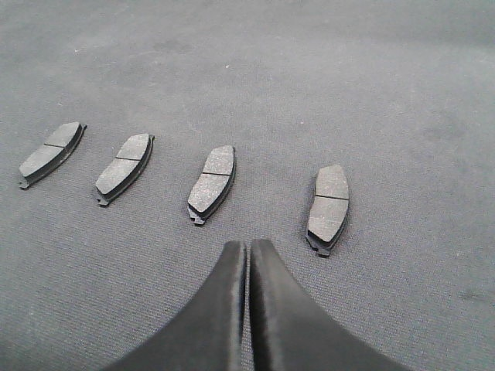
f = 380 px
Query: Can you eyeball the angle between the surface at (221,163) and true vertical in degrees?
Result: ~89°
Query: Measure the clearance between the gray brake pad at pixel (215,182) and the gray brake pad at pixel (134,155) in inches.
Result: ~2.8 inches
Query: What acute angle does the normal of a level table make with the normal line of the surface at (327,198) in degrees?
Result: ~3°
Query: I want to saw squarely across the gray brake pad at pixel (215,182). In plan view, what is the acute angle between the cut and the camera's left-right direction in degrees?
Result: ~21°
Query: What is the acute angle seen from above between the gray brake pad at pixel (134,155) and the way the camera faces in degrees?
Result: ~21°
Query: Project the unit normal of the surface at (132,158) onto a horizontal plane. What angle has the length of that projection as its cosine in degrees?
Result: ~90°
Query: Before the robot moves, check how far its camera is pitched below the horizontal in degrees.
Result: ~47°
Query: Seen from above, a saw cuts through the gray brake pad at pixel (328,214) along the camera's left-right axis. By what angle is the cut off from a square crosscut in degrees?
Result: ~20°
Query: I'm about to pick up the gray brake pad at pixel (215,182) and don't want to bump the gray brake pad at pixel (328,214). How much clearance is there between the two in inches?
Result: ~3.4 inches
